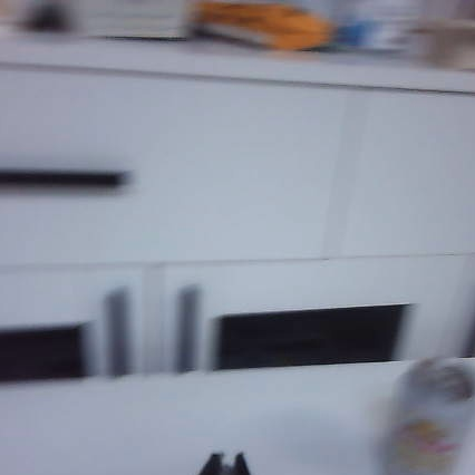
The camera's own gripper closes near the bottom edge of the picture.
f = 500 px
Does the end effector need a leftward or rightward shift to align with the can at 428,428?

Relative to the gripper, the can at 428,428 is on the right.

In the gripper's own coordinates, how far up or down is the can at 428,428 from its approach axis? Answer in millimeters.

For the arm to point straight at the can at 428,428, its up/down shift in the tool frame is 230 millimeters down.

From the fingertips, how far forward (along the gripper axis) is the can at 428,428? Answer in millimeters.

Along the tool axis, the can at 428,428 sits beyond the tool tip by 230 millimeters.

